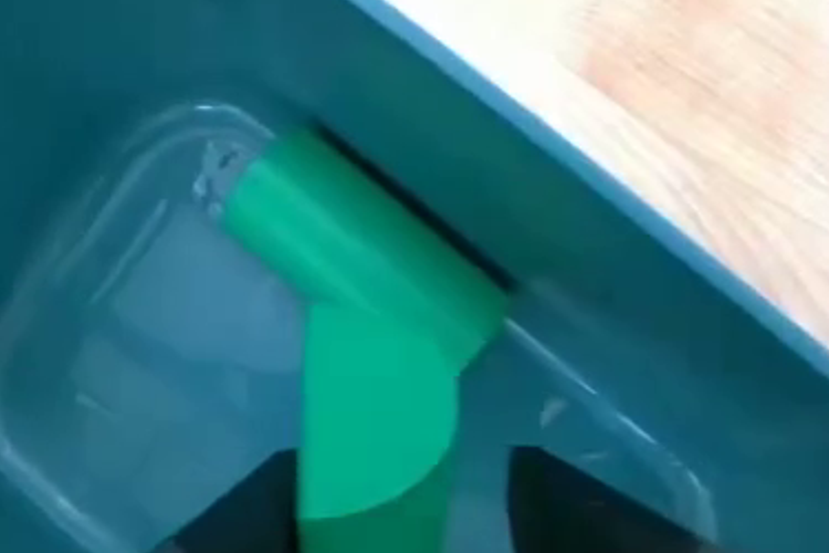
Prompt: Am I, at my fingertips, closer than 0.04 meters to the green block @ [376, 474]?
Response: Yes.

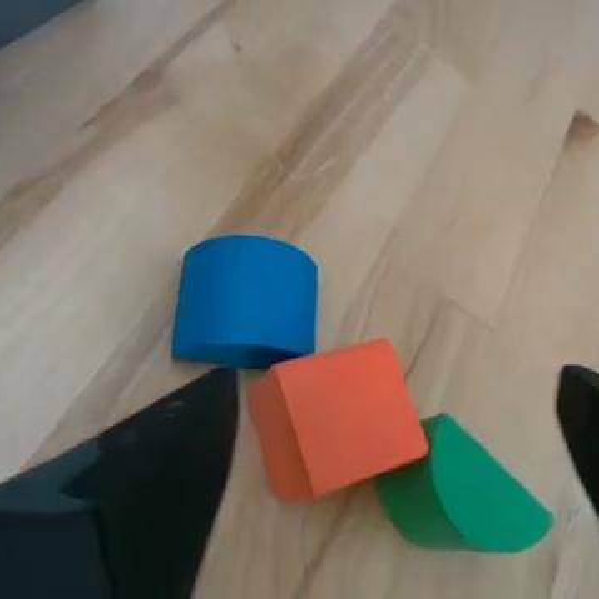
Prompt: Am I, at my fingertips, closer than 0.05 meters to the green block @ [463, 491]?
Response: Yes.

